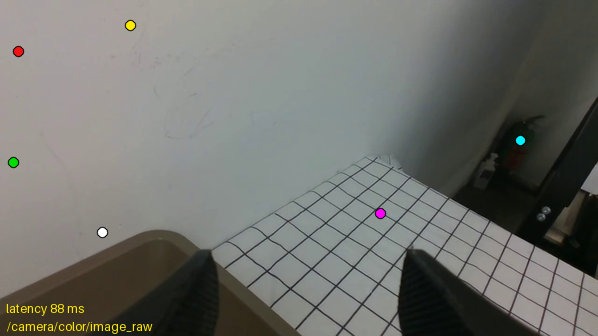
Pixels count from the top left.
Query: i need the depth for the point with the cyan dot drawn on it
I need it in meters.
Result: 2.154 meters.
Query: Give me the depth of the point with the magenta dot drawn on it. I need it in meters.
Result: 0.783 meters.
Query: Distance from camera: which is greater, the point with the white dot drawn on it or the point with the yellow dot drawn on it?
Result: The point with the white dot drawn on it.
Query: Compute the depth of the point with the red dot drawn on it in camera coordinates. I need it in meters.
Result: 0.270 meters.
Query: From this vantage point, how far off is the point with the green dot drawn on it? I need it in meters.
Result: 0.304 meters.
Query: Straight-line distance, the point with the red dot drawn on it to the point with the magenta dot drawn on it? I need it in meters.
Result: 0.628 meters.
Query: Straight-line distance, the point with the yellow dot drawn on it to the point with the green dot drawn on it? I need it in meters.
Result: 0.132 meters.
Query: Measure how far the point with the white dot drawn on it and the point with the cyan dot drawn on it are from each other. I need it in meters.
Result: 2.190 meters.
